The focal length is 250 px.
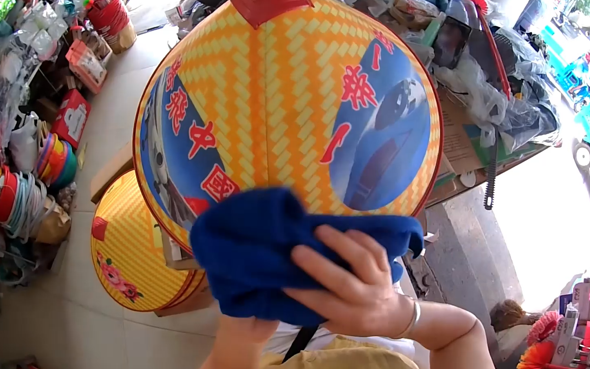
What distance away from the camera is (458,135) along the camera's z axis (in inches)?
16.86

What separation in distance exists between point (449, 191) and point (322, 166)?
0.337m

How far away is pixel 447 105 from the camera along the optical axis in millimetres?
448

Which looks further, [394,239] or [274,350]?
[274,350]

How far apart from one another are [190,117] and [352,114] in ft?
0.438

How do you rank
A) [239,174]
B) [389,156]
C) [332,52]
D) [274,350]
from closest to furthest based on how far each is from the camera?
[332,52]
[239,174]
[389,156]
[274,350]

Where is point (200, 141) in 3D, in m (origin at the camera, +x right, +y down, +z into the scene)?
(-0.078, -0.035, 0.194)

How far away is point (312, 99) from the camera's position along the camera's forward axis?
0.573 feet

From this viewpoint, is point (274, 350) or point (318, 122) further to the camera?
point (274, 350)

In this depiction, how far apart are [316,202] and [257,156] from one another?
0.061 m

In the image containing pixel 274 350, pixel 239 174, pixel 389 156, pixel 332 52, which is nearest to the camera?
pixel 332 52

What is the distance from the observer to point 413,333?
0.805 ft

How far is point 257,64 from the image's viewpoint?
160 millimetres

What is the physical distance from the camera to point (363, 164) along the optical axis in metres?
0.207

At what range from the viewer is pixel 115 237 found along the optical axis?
455 millimetres

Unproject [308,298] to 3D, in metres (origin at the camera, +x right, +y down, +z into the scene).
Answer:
(0.011, 0.096, 0.196)

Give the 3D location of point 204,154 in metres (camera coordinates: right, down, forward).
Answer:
(-0.075, -0.025, 0.199)

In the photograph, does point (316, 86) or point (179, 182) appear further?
point (179, 182)

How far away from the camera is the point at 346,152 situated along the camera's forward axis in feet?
0.649

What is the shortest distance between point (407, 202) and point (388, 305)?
110 mm

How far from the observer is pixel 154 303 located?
51.3 cm

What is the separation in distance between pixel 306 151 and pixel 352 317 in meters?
0.145

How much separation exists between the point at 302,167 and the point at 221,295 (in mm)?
131
